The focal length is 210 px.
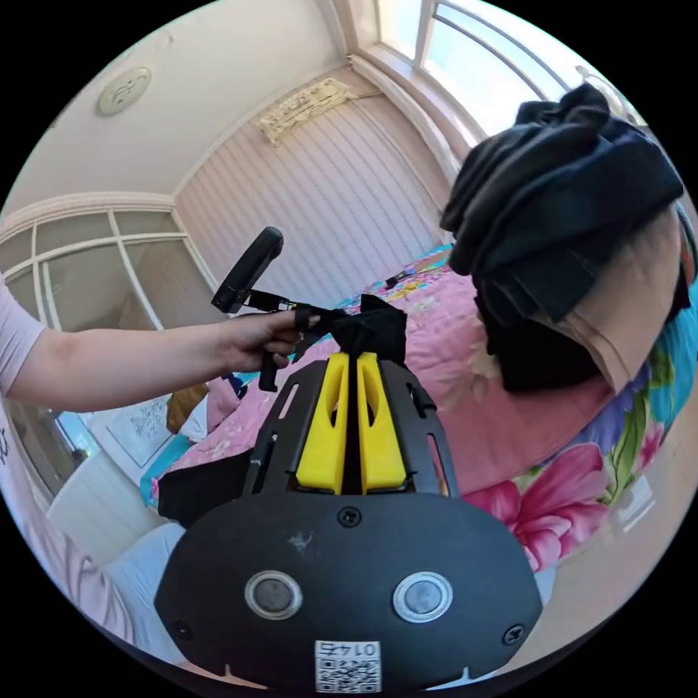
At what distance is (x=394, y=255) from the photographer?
223.2cm

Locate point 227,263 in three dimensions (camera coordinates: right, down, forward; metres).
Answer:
(-1.695, -1.198, 2.504)

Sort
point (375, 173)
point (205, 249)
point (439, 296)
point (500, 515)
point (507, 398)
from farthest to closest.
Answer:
point (205, 249), point (375, 173), point (439, 296), point (507, 398), point (500, 515)

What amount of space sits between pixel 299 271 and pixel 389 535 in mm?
2747

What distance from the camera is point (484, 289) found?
24.8 cm

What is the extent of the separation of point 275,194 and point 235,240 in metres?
0.800

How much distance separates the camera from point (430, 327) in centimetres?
58.2

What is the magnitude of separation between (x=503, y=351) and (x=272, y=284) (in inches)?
110.20

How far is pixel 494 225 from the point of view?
0.165 meters

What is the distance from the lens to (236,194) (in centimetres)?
206.1

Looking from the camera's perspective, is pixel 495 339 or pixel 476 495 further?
pixel 495 339

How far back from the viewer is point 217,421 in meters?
1.053

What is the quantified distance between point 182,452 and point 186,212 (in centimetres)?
322.0

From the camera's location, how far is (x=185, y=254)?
7.639 ft

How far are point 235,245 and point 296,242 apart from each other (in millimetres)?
886

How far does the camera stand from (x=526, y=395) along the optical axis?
8.86 inches

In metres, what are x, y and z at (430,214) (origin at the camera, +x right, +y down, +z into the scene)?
(0.881, -1.482, 1.918)

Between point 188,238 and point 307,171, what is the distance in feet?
6.382

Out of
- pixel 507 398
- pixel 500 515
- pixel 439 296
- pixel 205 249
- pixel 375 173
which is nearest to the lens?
pixel 500 515

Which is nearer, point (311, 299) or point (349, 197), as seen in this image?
point (349, 197)

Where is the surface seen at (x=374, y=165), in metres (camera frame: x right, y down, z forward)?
(0.267, -2.011, 1.772)

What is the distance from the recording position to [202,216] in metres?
2.191

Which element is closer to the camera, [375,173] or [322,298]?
[375,173]
